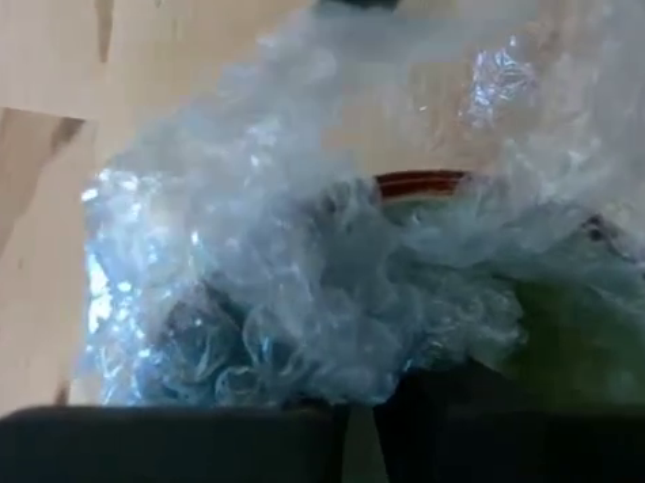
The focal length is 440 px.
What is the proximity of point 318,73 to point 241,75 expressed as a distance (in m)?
0.028

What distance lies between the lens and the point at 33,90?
5.83 inches

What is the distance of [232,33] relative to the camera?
15.8 centimetres

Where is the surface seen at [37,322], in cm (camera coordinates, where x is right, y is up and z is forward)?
(-9.7, -2.8, 14.8)

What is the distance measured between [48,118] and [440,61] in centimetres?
14.3

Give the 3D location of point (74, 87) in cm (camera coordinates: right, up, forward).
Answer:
(-8.6, 5.3, 15.0)

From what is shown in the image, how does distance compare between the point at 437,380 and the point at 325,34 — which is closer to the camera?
the point at 437,380

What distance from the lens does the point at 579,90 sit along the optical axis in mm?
178

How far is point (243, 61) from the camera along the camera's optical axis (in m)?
0.158

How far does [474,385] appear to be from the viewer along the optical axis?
0.062m

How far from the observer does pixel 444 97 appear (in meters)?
0.169

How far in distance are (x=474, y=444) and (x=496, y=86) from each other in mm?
156

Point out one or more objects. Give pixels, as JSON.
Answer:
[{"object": "bubble wrap", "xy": [341, 357]}]

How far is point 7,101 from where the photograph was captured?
14.7cm

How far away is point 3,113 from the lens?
0.147 meters

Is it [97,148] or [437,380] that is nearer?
[437,380]

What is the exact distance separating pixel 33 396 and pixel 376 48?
0.173 meters
